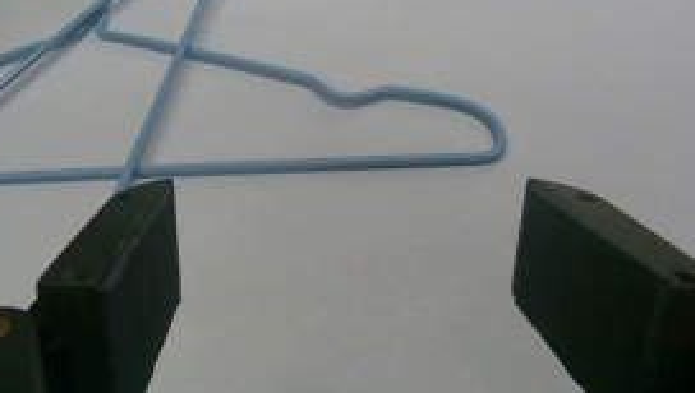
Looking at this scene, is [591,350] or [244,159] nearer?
[591,350]

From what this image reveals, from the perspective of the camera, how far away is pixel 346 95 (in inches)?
9.54

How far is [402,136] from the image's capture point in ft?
0.754

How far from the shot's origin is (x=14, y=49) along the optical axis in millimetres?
286

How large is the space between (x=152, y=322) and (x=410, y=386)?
0.345 ft

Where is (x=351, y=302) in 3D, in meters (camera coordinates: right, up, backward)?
(0.001, -0.035, -0.187)

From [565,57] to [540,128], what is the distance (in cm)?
4.6

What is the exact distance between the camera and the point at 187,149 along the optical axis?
0.765 ft

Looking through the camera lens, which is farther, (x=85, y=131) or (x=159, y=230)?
(x=85, y=131)

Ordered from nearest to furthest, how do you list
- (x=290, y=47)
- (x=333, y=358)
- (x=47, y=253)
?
(x=333, y=358), (x=47, y=253), (x=290, y=47)

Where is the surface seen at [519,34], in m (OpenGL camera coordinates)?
(0.078, 0.074, -0.262)

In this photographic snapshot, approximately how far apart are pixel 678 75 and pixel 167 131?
21.6 cm

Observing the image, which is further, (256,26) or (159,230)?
(256,26)

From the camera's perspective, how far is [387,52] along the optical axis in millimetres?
261

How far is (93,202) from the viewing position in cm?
21.9

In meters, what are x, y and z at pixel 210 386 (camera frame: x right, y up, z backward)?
(-0.043, -0.060, -0.171)

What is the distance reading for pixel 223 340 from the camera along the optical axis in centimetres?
18.1

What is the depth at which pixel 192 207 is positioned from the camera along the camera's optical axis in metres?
0.214

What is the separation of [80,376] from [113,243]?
0.059 feet

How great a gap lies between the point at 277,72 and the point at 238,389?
0.146 m

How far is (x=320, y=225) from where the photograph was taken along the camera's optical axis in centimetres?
20.6

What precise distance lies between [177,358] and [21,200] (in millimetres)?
107

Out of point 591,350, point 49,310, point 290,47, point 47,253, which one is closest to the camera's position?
point 49,310
